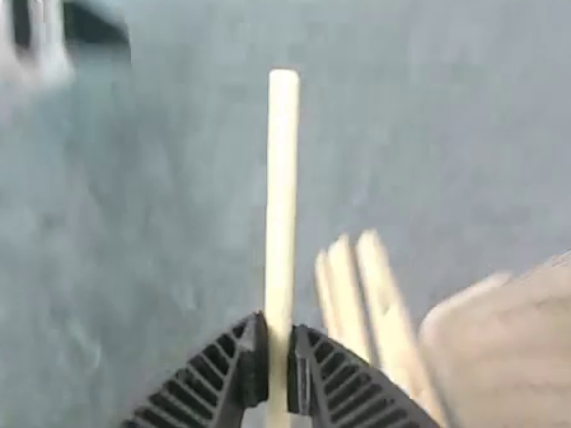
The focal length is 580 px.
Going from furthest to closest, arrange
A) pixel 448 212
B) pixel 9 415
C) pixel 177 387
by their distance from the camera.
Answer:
pixel 448 212, pixel 9 415, pixel 177 387

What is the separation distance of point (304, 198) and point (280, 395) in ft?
0.685

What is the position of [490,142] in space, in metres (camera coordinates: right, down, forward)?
(0.130, -0.045, 0.367)

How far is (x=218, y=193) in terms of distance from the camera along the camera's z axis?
0.332 m

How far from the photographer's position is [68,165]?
32.7 cm

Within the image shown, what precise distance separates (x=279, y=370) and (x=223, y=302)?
0.180 metres

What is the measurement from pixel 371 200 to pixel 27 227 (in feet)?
0.623

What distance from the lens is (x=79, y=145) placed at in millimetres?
338

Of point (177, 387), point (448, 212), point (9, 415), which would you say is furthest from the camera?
point (448, 212)

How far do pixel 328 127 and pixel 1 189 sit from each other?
0.188 metres

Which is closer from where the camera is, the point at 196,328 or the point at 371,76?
the point at 196,328

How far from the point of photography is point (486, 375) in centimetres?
24.5

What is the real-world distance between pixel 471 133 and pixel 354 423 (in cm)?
30.2

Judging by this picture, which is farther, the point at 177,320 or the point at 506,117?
the point at 506,117

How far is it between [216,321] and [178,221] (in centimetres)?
6.1

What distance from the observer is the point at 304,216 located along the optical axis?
13.04 inches

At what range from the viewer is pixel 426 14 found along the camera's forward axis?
398mm

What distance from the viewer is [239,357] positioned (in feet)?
0.380

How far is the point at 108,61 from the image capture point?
13.99 inches

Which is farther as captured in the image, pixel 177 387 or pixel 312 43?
pixel 312 43

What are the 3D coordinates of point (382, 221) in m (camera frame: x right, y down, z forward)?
(0.057, 0.004, 0.336)

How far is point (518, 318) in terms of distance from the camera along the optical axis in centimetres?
21.2

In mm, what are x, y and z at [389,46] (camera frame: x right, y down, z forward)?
(69, -110, 384)
